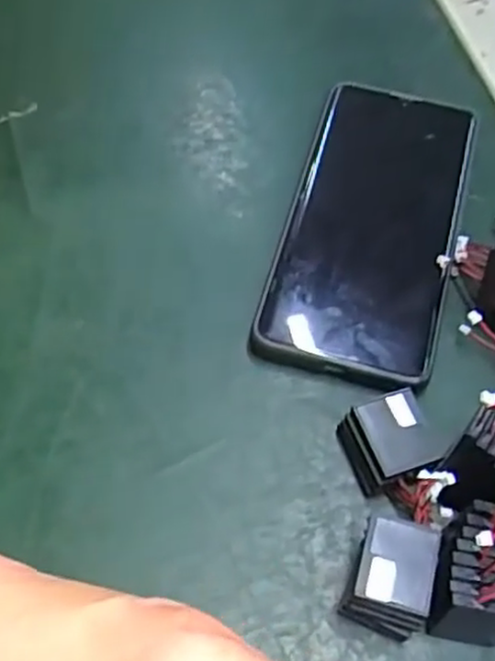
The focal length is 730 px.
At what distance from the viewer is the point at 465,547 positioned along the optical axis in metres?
0.238

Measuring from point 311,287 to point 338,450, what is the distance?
74 mm

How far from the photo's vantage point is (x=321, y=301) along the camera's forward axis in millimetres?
317

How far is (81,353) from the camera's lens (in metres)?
0.308

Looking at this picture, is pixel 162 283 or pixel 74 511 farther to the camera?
pixel 162 283

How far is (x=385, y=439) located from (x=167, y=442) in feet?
0.277

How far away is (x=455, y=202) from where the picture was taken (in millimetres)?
346

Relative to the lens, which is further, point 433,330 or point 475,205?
point 475,205

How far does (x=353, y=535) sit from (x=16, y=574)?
12.4 cm

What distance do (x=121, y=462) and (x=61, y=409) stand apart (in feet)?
0.113

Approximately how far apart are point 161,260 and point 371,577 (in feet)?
0.564

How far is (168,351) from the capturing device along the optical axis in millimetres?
314

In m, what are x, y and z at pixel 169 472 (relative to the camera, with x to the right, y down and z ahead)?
(-0.030, 0.054, 0.277)

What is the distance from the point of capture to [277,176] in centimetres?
35.9

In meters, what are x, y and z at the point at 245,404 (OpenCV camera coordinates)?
(-0.001, 0.031, 0.302)

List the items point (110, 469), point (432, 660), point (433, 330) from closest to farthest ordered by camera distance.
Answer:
point (432, 660) → point (110, 469) → point (433, 330)

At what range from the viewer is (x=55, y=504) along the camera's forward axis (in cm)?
26.8

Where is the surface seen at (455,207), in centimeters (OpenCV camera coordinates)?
(9.6, -5.6, 34.5)

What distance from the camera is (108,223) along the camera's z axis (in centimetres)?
35.1

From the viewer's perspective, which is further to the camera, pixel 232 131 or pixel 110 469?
pixel 232 131

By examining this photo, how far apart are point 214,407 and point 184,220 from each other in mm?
100

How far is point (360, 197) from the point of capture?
0.348m

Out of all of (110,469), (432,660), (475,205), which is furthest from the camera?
(475,205)
